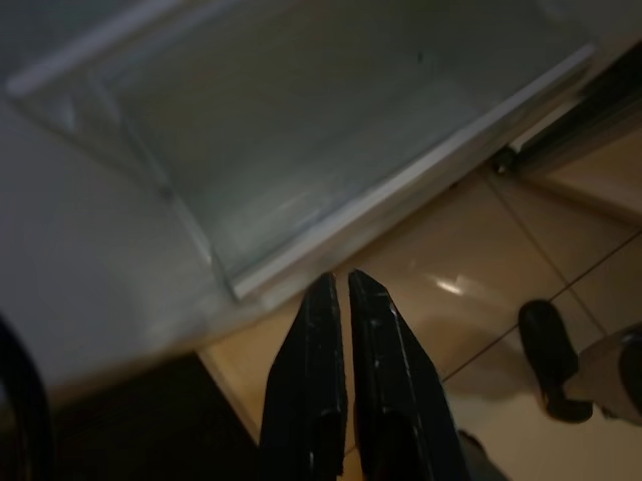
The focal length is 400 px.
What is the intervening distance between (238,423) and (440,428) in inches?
24.85

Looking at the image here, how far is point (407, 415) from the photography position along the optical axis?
0.212ft

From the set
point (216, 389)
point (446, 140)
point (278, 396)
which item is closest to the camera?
point (278, 396)

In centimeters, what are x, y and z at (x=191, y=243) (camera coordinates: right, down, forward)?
(-12.1, 0.1, 37.2)

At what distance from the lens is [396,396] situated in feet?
0.22

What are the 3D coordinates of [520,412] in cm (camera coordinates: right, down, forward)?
(31.4, 26.9, 62.9)

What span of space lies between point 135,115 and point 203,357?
1.248 ft

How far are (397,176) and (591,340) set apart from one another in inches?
20.62

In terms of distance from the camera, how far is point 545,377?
0.61 metres

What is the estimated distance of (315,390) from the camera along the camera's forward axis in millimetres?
68

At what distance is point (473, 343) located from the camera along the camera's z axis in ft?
2.13

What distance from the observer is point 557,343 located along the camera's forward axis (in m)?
0.62

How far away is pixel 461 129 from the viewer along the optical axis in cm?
36.3

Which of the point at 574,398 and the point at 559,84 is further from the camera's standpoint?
the point at 574,398

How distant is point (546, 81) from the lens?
38.8 centimetres

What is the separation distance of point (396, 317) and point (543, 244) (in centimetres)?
69.6

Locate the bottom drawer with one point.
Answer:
(330, 130)

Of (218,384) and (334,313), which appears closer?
(334,313)
